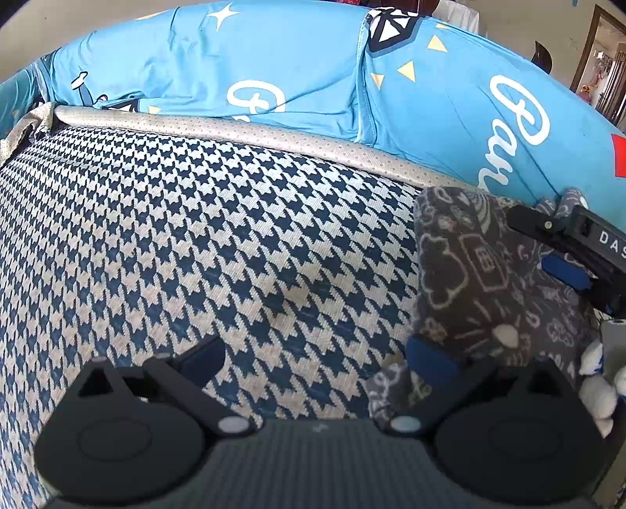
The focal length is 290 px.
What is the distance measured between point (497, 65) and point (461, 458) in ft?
1.103

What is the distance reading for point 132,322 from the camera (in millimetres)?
173

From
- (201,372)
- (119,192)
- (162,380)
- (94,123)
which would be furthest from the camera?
(94,123)

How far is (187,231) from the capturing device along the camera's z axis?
0.219 m

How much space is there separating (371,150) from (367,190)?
5.4 centimetres

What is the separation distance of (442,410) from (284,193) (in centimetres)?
22.3

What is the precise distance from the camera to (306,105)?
0.939ft

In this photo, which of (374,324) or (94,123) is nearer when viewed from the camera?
(374,324)

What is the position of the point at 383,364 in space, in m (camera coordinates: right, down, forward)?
(0.040, 0.059, 0.174)

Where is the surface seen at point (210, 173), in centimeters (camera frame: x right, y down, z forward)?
(-10.7, -9.6, 26.3)

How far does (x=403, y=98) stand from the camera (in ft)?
0.831

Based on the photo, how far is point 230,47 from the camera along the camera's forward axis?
26.2cm

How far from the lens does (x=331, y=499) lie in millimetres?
40

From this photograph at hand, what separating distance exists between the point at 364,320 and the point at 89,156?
40.2 cm

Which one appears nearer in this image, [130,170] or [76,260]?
[76,260]

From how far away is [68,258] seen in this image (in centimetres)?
19.5

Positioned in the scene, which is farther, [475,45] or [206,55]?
[206,55]

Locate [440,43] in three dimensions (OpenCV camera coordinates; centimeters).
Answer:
(12.4, -23.3, 21.2)

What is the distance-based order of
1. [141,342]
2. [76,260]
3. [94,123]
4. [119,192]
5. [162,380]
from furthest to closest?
[94,123] → [119,192] → [76,260] → [141,342] → [162,380]

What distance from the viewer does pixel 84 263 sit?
0.194 metres

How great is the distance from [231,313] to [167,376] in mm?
109

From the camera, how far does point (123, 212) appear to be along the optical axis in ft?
0.749

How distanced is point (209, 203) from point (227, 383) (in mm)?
155
